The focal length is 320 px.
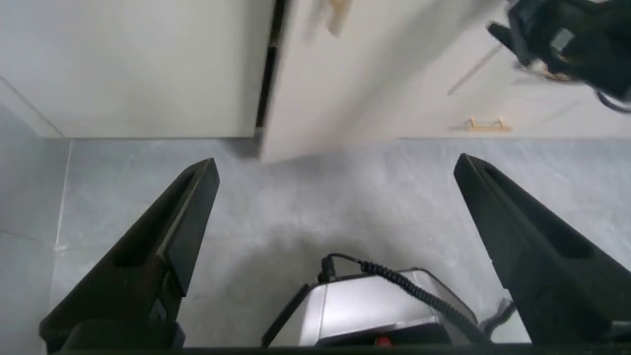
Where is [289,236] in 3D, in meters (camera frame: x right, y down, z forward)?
(-0.069, 0.133, 0.847)

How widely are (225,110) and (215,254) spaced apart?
1.172 ft

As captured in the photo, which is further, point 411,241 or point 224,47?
point 411,241

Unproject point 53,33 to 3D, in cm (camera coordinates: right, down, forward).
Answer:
(-35.9, -21.1, 42.3)

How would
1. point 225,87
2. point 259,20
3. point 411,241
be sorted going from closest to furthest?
point 259,20, point 225,87, point 411,241

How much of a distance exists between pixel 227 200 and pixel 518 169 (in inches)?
39.44

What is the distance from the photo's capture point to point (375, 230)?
0.91 m

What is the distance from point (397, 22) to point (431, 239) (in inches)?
25.36

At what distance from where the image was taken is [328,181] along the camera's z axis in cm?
92.6

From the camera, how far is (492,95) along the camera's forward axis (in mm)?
764

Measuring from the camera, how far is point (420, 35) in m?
0.53

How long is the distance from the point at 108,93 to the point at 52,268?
430 millimetres

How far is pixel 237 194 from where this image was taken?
0.85 m

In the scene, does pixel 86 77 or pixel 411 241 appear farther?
pixel 411 241

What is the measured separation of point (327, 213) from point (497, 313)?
0.57 metres

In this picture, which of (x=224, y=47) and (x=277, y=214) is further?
(x=277, y=214)

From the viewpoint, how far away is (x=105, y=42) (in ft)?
1.48

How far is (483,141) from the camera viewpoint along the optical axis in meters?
1.12

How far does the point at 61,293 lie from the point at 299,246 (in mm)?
544

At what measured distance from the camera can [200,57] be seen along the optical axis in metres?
0.51

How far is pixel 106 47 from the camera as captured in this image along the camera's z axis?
1.513 ft

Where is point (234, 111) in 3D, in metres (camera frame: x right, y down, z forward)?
(-0.174, -0.158, 0.677)

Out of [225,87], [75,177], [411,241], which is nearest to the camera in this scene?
[225,87]
